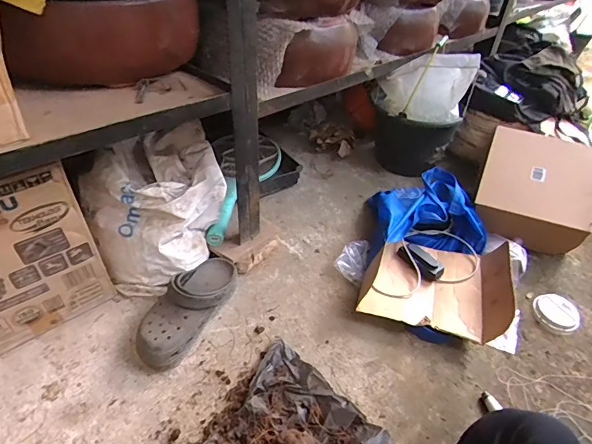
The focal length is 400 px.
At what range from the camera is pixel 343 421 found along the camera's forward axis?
644 millimetres

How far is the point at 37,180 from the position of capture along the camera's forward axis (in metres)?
0.611

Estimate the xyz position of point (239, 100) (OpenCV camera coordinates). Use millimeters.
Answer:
(-92, -203, 681)

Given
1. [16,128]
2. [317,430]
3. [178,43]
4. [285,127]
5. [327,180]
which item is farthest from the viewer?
[285,127]

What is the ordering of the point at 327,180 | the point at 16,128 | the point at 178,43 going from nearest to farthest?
the point at 16,128 → the point at 178,43 → the point at 327,180

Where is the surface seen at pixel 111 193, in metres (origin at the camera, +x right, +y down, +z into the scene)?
(-0.327, -0.051, 0.744)

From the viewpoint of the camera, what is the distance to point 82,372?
703 mm

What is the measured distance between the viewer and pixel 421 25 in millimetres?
1077

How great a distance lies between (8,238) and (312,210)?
2.100 feet

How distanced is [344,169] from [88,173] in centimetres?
70.3

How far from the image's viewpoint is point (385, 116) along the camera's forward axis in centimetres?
115.6

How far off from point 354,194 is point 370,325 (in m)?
0.444

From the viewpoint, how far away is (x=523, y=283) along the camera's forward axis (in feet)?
2.814

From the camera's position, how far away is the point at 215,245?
0.860 metres

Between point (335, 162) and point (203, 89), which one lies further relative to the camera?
point (335, 162)

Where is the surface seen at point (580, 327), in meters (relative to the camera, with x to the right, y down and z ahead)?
(0.592, 0.219, 0.794)

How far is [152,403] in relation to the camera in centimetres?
66.7

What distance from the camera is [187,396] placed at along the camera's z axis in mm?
674

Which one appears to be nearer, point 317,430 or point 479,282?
point 317,430

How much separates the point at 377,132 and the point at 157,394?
94.4 centimetres

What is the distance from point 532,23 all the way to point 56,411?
2.553 meters

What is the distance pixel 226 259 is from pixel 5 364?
0.404m

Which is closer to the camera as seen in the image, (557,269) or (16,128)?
(16,128)
